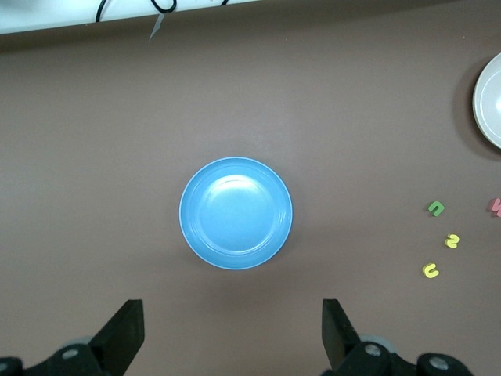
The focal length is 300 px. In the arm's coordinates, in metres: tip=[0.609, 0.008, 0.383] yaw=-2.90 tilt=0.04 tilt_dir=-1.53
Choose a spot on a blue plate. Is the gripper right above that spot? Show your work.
Blue plate: at (236, 213)
Spot straight below the gripper: (245, 215)
Error right in the picture ≈ -0.017 m
Error up in the picture ≈ 0.004 m
Picture right, in the arm's axes = (cos(yaw), sin(yaw)) = (cos(-2.90), sin(-2.90)) = (-0.971, -0.239)
Picture up, in the arm's axes = (-sin(yaw), cos(yaw)) = (0.239, -0.971)
Move = error right × picture right + error up × picture up = -0.017 × (-0.971, -0.239) + 0.004 × (0.239, -0.971) = (0.017, 0.000) m
Target = tip + move = (0.609, 0.008) + (0.017, 0.000) = (0.626, 0.008) m
Length of the move = √(0.017² + 0.000²) = 0.017 m
Lined up (within 0.02 m)? 0.017 < 0.02, so yes
